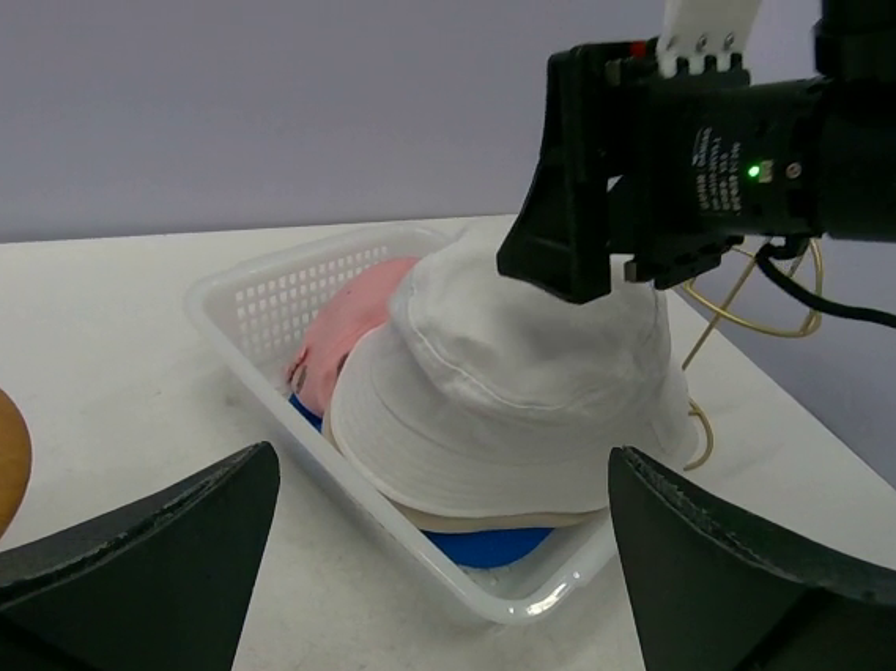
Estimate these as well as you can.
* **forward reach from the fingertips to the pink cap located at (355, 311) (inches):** 10.5
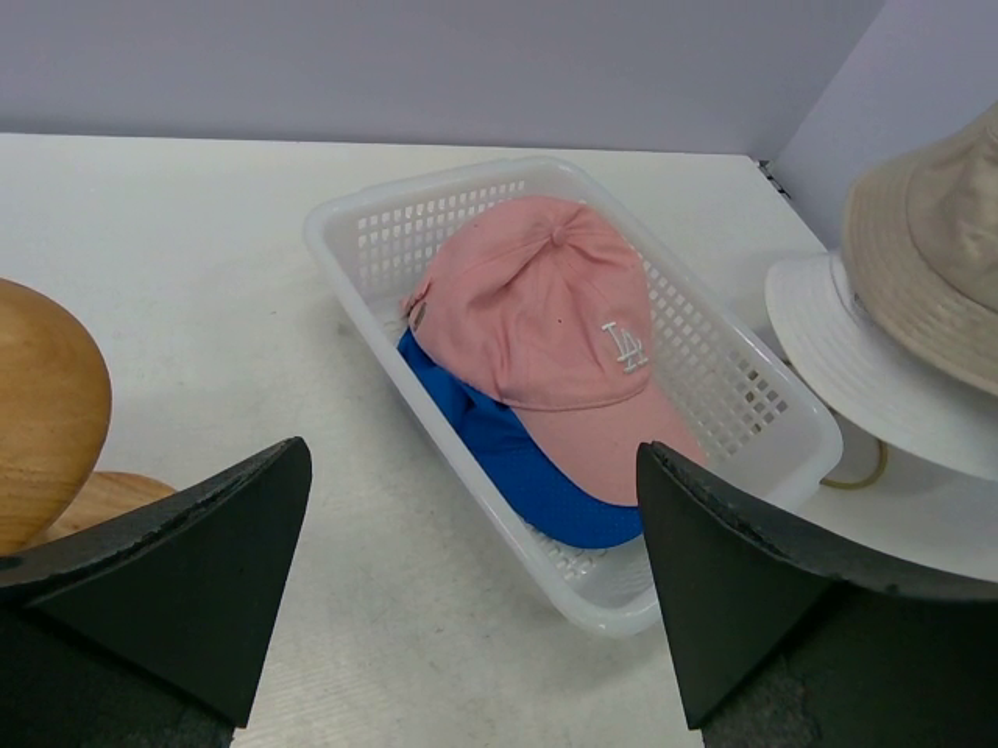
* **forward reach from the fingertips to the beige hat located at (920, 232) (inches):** 10.3
